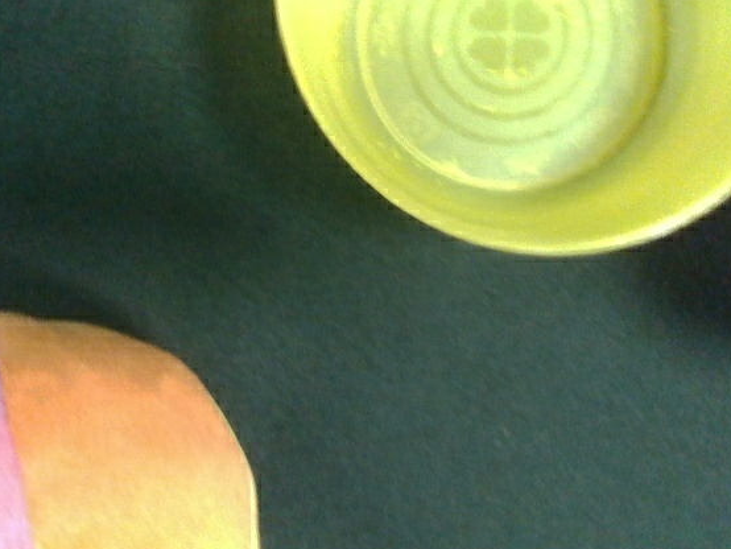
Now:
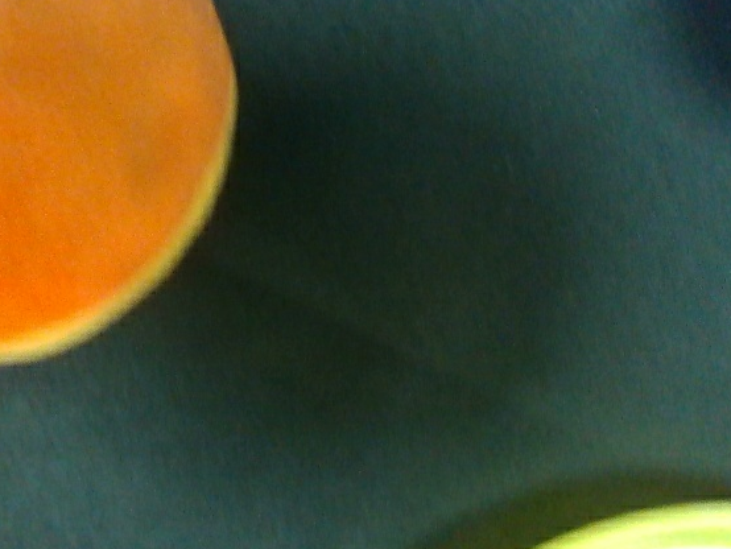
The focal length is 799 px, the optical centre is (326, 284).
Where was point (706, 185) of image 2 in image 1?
[703, 436]
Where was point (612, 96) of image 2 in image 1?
[601, 371]
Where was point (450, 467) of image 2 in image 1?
out of view
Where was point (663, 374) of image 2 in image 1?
out of view
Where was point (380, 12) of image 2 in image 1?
[373, 332]
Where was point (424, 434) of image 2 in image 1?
out of view
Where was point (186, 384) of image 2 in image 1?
out of view
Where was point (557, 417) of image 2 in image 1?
out of view
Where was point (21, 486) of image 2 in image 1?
out of view
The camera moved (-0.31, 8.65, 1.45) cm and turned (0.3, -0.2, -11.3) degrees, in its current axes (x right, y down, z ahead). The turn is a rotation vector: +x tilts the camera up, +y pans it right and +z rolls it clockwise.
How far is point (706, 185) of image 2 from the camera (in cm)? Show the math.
Match in image 1: (703, 436)
Lens distortion: small
With the camera's turn undone = (703, 436) rotated by (-0.3, 0.2, 11.3) degrees = (669, 512)
Shift in y = 512 - 185 = 327 px
Pixels from centre = 512 - 284 = 228 px
Depth = (focal length · move down - pixels from centre · move ahead) / shift = (799 · 8.65 - 228 · 1.45) / 327 = (6911.35 - 330.6) / 327 = 6580.75 / 327 = 20.1 cm
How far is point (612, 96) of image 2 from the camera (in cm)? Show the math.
Match in image 1: (601, 371)
Lens distortion: small
With the camera's turn undone = (601, 371) rotated by (-0.3, 0.2, 11.3) degrees = (581, 428)
Shift in y = 428 - 96 = 332 px
Pixels from centre = 428 - 284 = 144 px
Depth = (focal length · move down - pixels from centre · move ahead) / shift = (799 · 8.65 - 144 · 1.45) / 332 = (6911.35 - 208.8) / 332 = 6702.55 / 332 = 20.2 cm
